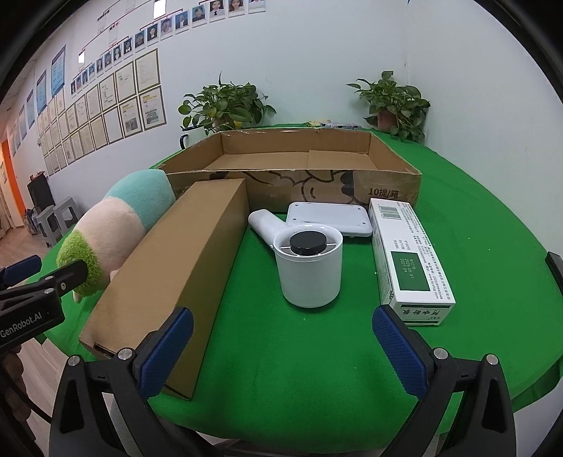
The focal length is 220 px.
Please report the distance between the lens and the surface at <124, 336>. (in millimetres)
119 mm
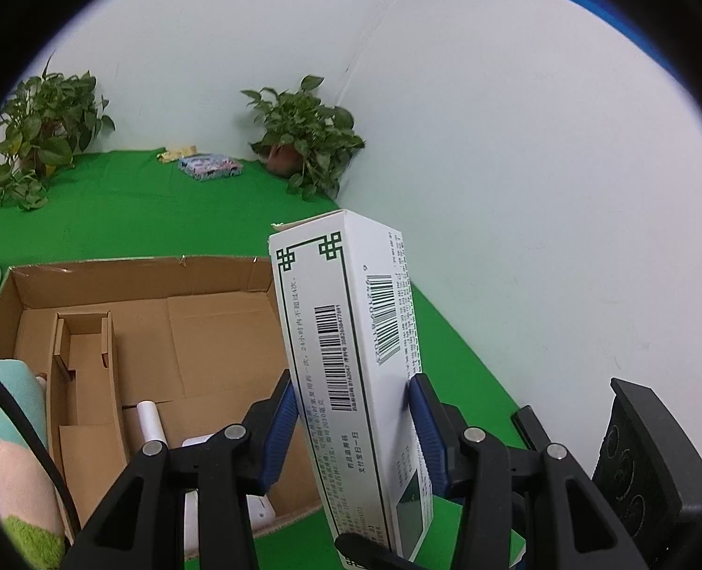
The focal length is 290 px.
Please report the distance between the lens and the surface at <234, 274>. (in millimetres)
424 mm
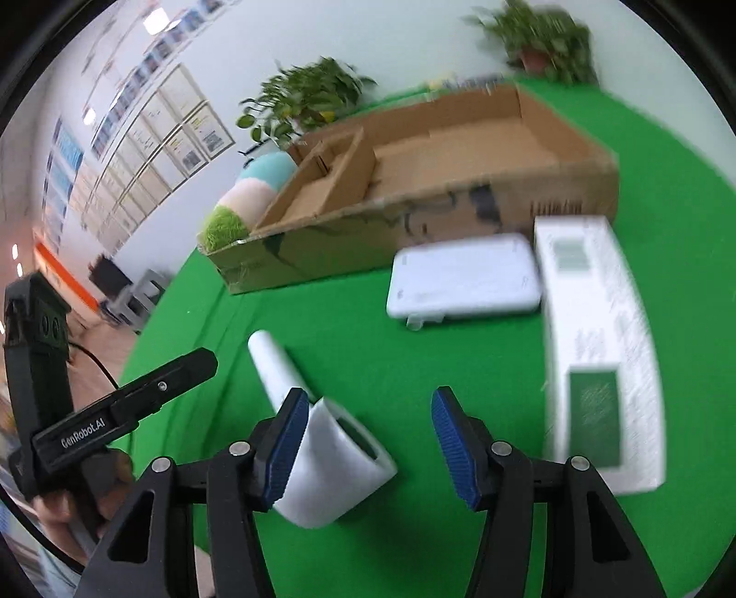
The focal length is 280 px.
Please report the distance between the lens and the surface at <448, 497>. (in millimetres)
130 mm
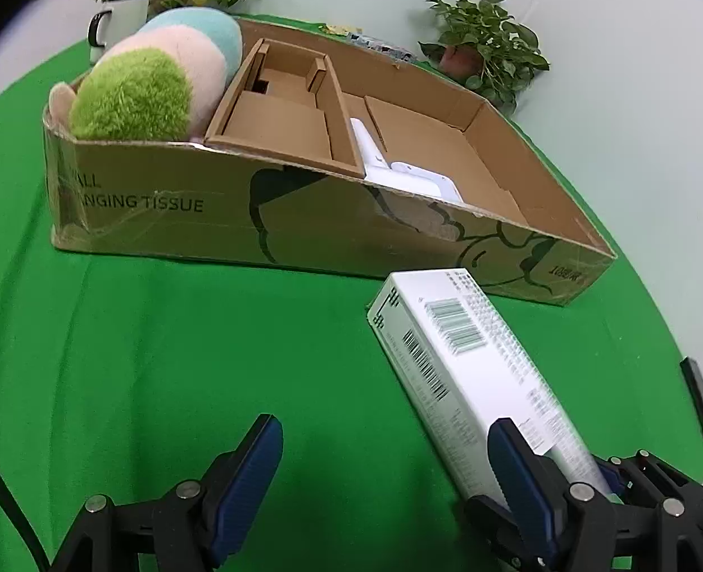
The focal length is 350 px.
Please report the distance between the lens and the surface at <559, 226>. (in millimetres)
320 mm
